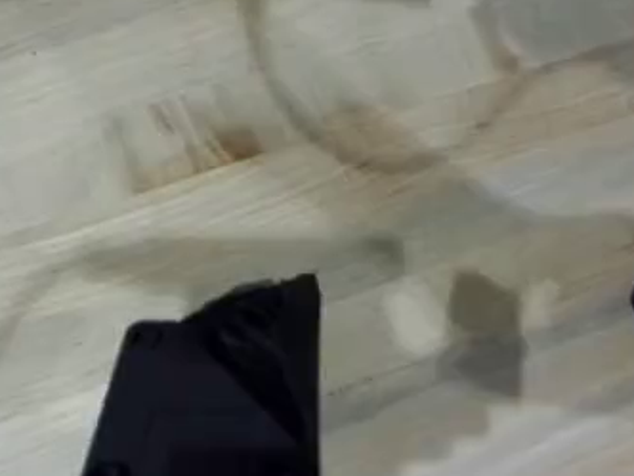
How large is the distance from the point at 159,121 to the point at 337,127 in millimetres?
100

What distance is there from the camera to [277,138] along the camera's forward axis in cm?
39.4

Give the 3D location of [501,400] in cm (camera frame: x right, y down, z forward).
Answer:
(10.6, 9.4, 40.0)

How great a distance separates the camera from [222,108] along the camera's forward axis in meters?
0.391

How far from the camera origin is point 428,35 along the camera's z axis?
0.411 m

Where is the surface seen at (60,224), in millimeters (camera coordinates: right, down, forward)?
(-138, -7, 374)

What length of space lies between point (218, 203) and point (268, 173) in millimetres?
33

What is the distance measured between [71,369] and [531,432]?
0.853 feet

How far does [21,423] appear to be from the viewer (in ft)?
1.190

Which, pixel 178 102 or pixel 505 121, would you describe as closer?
pixel 178 102

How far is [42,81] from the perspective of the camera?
379 mm

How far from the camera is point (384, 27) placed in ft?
1.339

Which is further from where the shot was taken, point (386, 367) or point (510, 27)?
point (510, 27)

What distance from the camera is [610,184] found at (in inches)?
16.54

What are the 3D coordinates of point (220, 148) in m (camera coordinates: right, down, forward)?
(-0.054, -0.050, 0.389)

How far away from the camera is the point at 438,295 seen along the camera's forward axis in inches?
15.74

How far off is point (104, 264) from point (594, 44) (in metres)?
0.318

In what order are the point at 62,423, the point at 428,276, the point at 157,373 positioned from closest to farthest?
the point at 157,373 → the point at 62,423 → the point at 428,276

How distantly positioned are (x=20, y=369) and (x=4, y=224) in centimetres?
7.7

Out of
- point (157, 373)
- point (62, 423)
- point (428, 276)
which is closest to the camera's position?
point (157, 373)

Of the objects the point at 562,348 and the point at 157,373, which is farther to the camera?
the point at 562,348

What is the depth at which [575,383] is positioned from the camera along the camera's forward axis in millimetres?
407

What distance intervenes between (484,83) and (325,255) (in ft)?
0.462
